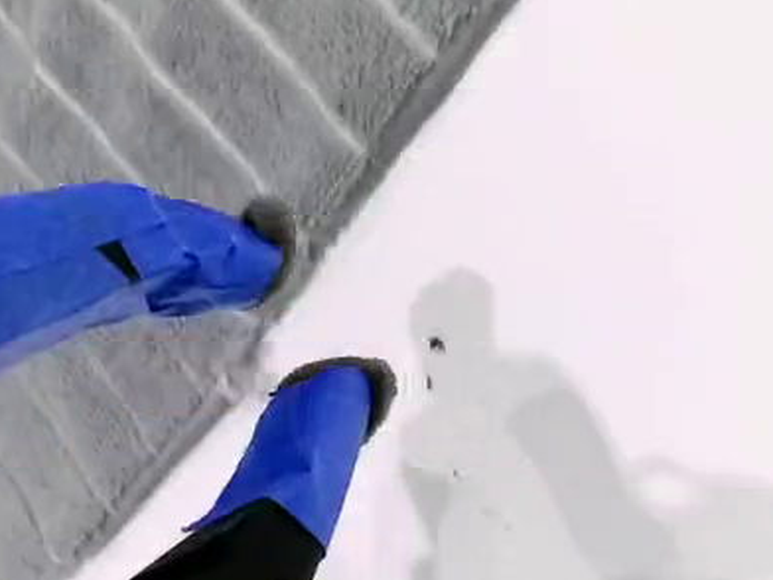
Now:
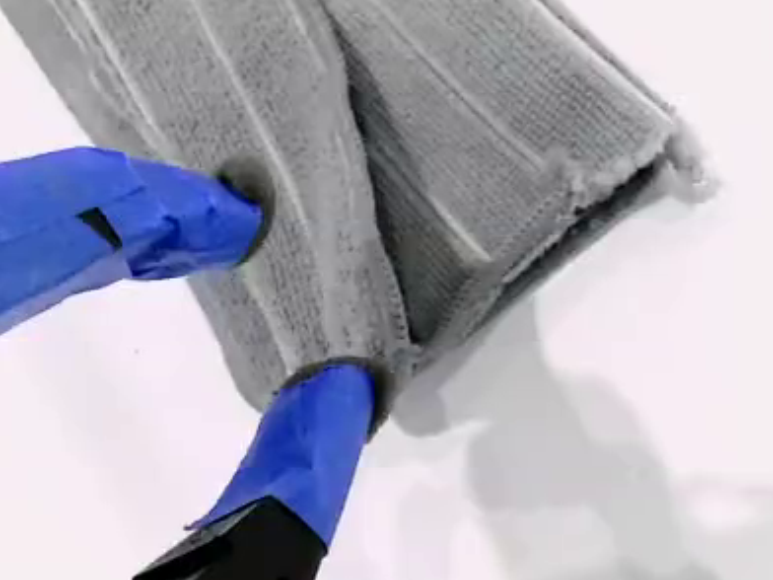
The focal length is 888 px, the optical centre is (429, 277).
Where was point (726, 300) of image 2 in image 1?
[356, 507]
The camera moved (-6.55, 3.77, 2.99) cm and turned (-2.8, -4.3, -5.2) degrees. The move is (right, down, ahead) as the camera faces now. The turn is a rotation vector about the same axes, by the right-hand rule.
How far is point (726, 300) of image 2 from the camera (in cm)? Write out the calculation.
Same point in image 1: (356, 507)
Lens distortion: small
Without the rotation = (356, 507) rotated by (2.8, 4.3, 5.2) degrees = (405, 456)
Parallax in x = 405 - 726 = -321 px
Pixels from centre = 405 - 429 = -24 px
Depth = (focal length * move right - pixels from centre * move ahead) / parallax = (888 * (-6.55) - (-24) * 2.99) / (-321) = (-5816.4 - (-71.76)) / (-321) = -5744.64 / (-321) = 17.9 cm
